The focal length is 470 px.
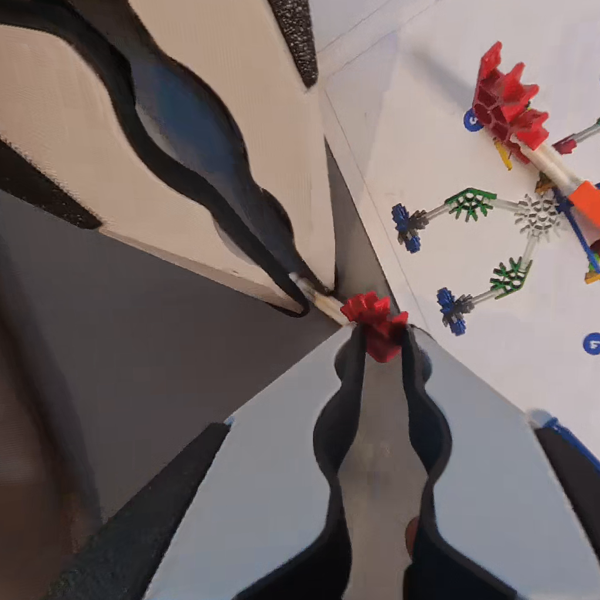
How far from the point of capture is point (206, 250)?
0.139 meters

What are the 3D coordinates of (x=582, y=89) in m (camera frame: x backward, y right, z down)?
(-0.133, 0.081, -0.058)

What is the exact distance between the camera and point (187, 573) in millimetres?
65

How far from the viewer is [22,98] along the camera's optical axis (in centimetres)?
11.4

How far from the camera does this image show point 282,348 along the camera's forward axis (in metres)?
0.181

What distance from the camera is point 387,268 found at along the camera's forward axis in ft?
0.529

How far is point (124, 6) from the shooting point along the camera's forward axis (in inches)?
4.30

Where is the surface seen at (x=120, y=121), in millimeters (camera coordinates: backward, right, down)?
(-120, -37, -36)

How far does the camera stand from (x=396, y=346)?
5.81 inches

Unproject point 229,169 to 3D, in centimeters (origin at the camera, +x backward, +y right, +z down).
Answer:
(-18.8, -2.2, -4.3)

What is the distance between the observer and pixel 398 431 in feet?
0.526

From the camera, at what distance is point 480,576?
5.7cm
